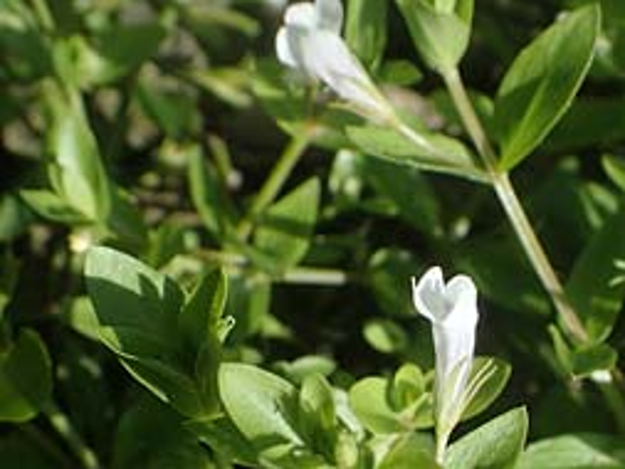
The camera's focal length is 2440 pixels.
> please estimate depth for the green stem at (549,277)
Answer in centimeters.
It's roughly 16.7 cm from the lens.
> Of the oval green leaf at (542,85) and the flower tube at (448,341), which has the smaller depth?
The flower tube is nearer.
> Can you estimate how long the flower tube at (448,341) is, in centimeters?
It's 1.1 cm long.
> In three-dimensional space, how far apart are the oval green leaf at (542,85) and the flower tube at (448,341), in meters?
That's roughly 0.032 m.
